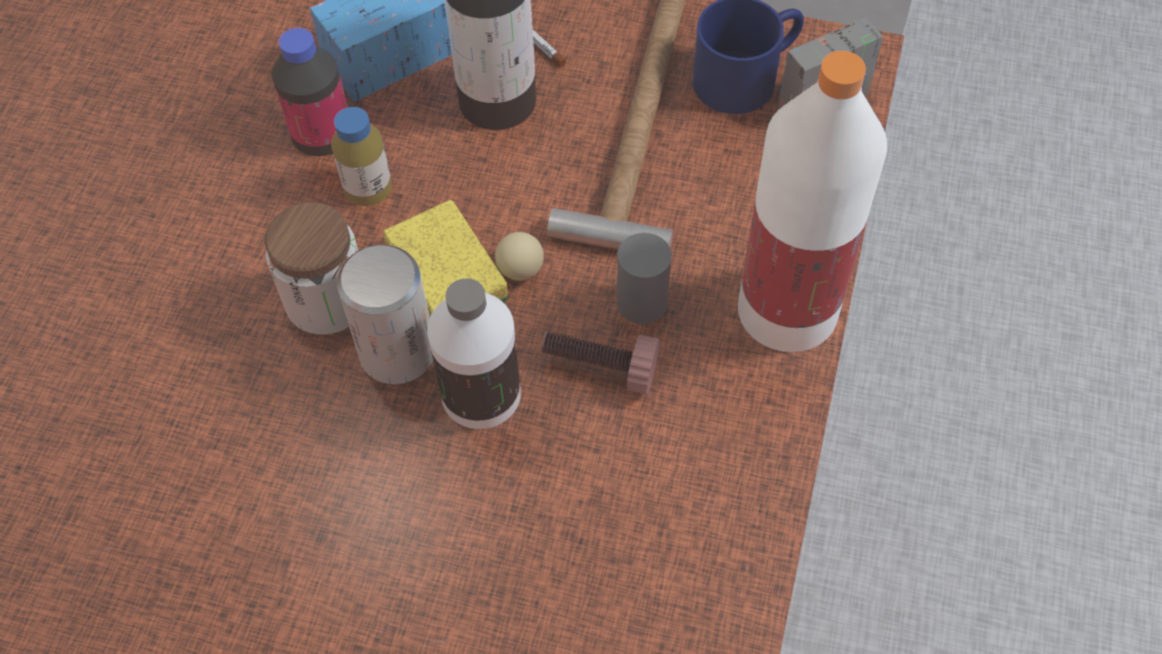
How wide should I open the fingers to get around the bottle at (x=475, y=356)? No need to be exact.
Roughly 0.07 meters.
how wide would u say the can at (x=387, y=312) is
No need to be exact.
Roughly 0.06 meters.
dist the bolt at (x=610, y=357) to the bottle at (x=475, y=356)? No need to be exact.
Roughly 0.14 meters.
